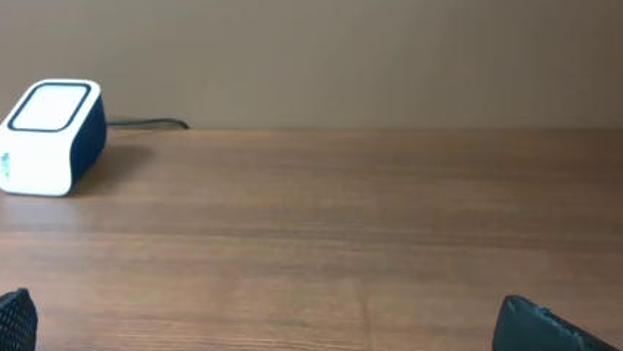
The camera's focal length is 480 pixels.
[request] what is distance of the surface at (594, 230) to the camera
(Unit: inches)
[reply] roughly 18.1 in
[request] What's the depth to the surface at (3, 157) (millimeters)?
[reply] roughly 454 mm
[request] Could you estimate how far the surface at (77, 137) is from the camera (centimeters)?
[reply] roughly 46.5 cm
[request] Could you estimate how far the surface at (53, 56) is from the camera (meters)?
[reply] roughly 0.573 m
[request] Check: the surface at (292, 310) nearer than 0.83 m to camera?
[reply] yes
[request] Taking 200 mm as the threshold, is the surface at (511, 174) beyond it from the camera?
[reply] yes
